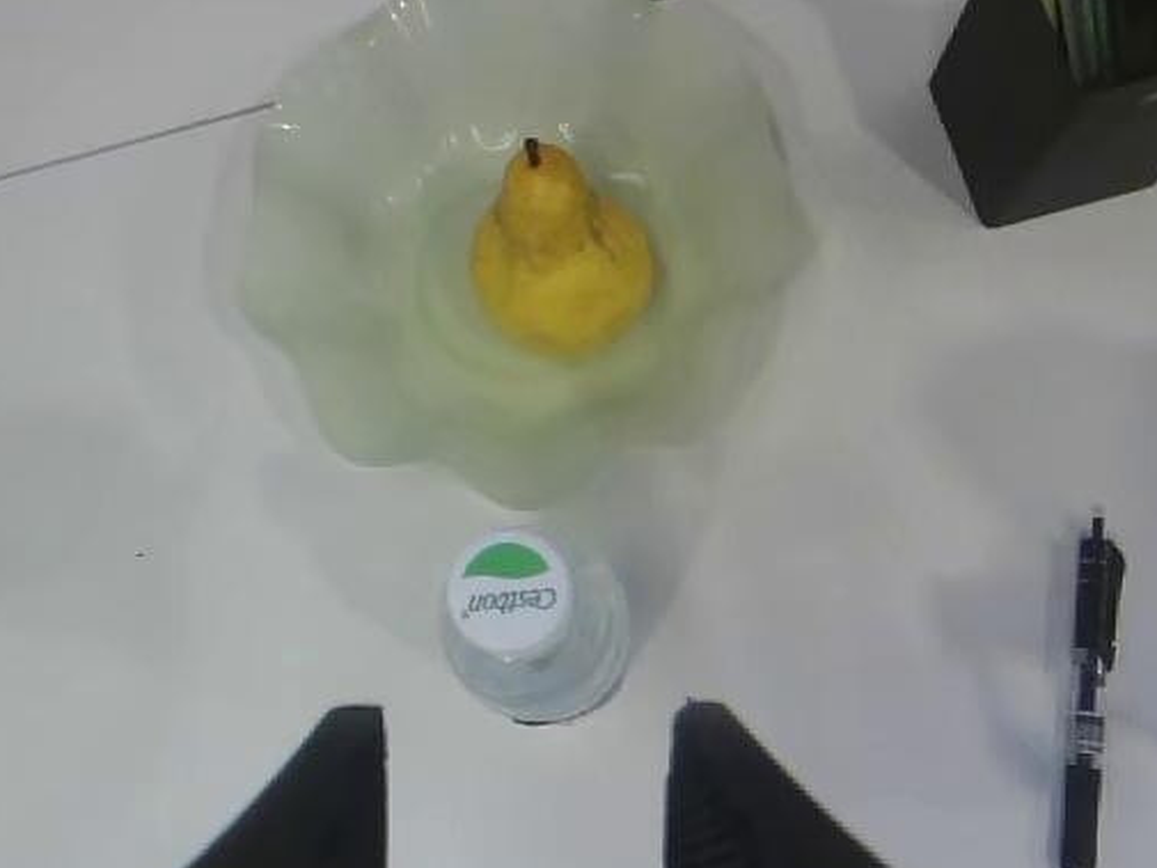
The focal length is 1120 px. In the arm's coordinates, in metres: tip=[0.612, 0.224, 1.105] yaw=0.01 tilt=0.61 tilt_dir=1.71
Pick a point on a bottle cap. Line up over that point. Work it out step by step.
Bottle cap: pixel (514, 598)
Going straight down, the gripper lands at: (583, 768)
Offset right in the picture ≈ -0.014 m
Offset up in the picture ≈ 0.041 m
Picture right, in the arm's axes = (cos(yaw), sin(yaw)) = (cos(0.01), sin(0.01)) = (1.000, 0.010)
Picture up, in the arm's axes = (-sin(yaw), cos(yaw)) = (-0.010, 1.000)
Move = offset right × picture right + offset up × picture up = -0.014 × (1.000, 0.010) + 0.041 × (-0.010, 1.000) = (-0.014, 0.041) m
New position = tip + move = (0.612, 0.224) + (-0.014, 0.041) = (0.598, 0.265) m
Distance to move = √((-0.014)² + 0.041²) = 0.043 m
Lined up already (within 0.02 m)? 0.043 ≥ 0.02, so no
